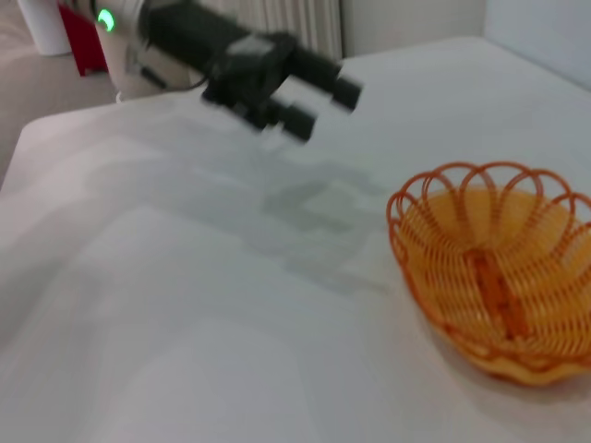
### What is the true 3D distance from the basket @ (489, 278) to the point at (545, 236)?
4.4 cm.

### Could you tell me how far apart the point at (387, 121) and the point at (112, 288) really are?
32.5 cm.

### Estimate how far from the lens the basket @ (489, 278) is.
35.9 cm.

